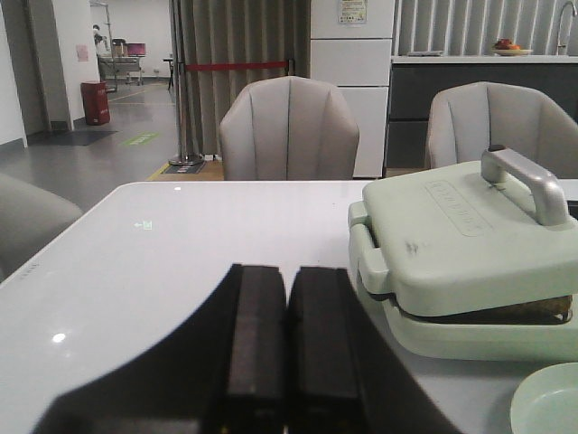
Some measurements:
<question>How far is the spot at x=380, y=391 from where the picture was taken?
(A) 7.2 centimeters
(B) 1.9 centimeters
(C) 3.7 centimeters</question>
<answer>(A) 7.2 centimeters</answer>
<question>How far from the camera would you say the spot at x=166, y=309 is?
(A) 48.9 centimeters
(B) 92.7 centimeters</question>
<answer>(A) 48.9 centimeters</answer>
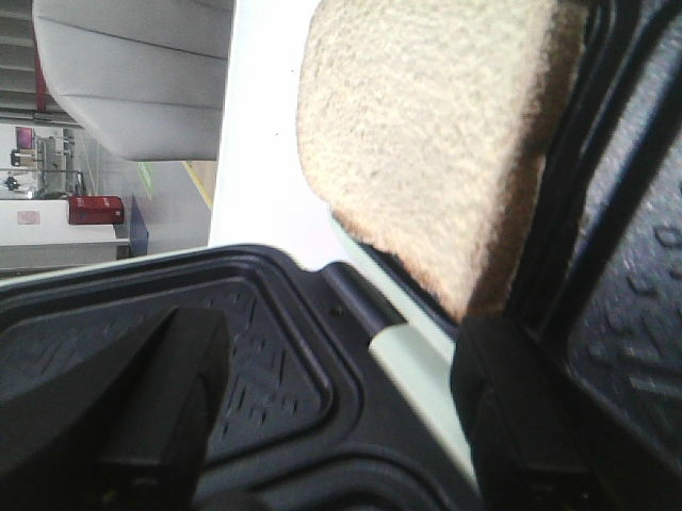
<question>How far is the spot at x=539, y=331 from where the picture was taken?
(A) 33.9 centimeters
(B) 7.7 centimeters
(C) 16.1 centimeters</question>
<answer>(C) 16.1 centimeters</answer>
<question>How far from the camera would you say the spot at x=106, y=433 is?
(A) 33.7 centimeters
(B) 7.8 centimeters
(C) 16.2 centimeters
(D) 3.7 centimeters</question>
<answer>(B) 7.8 centimeters</answer>
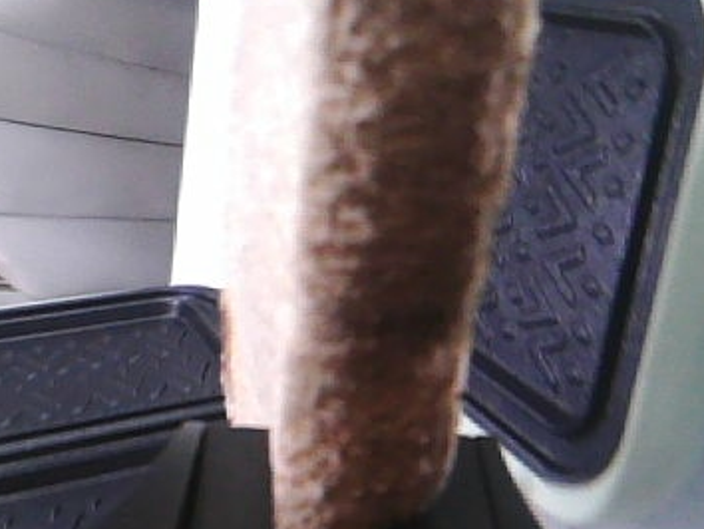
<question>How far is the spot at x=156, y=62 from where the picture was taken?
(A) 142.9 centimeters
(B) 61.6 centimeters
(C) 93.8 centimeters
(D) 217.7 centimeters</question>
<answer>(A) 142.9 centimeters</answer>
<question>How far from the camera would you say the spot at x=440, y=448 is?
(A) 9.1 centimeters
(B) 95.8 centimeters
(C) 43.8 centimeters
(D) 20.0 centimeters</question>
<answer>(A) 9.1 centimeters</answer>
